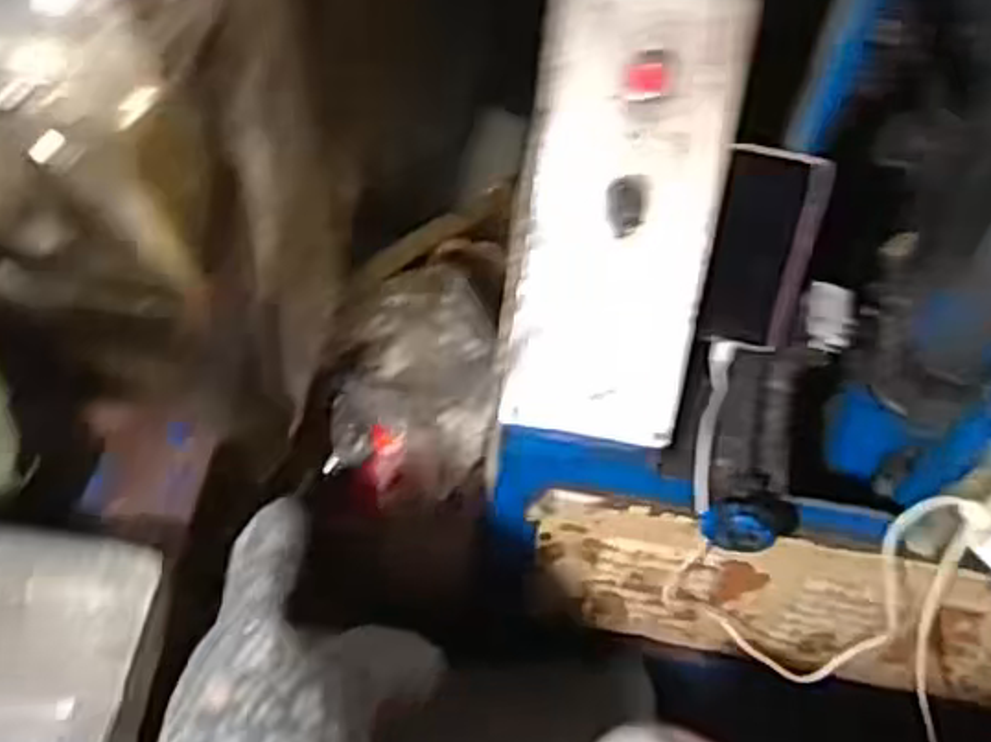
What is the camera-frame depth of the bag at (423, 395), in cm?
112.2
